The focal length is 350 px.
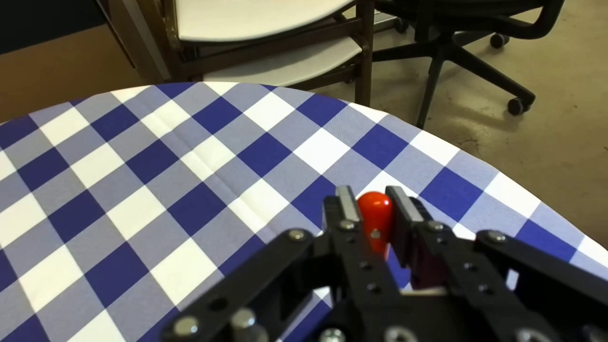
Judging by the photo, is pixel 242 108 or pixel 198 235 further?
pixel 242 108

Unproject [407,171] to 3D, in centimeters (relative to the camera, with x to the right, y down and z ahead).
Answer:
(10.4, 0.0, 34.9)

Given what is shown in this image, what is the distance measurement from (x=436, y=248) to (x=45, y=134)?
0.478m

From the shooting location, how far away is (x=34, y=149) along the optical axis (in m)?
0.412

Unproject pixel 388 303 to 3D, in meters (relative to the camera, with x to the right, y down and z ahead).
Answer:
(0.020, 0.032, 0.083)

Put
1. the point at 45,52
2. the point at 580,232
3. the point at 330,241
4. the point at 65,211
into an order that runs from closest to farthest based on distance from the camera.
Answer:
the point at 330,241, the point at 580,232, the point at 65,211, the point at 45,52

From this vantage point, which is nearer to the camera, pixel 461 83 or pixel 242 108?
pixel 242 108

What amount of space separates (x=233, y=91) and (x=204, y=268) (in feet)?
0.743

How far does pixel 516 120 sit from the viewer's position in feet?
4.567

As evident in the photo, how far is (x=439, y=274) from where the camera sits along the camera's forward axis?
109mm

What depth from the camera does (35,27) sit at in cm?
83.0

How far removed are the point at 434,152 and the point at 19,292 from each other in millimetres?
414

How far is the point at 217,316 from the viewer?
83 millimetres

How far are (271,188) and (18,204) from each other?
27.1cm

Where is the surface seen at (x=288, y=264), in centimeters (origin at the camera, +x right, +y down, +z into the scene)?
(-0.5, 2.8, 10.4)

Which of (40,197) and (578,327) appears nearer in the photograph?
(578,327)

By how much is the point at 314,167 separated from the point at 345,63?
643 millimetres

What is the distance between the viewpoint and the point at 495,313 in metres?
0.079

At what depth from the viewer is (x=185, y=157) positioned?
385mm

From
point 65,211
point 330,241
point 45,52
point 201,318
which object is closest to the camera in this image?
point 201,318

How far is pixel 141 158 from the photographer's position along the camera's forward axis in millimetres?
390

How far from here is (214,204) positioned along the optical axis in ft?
1.140

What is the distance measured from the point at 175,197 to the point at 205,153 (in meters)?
0.059
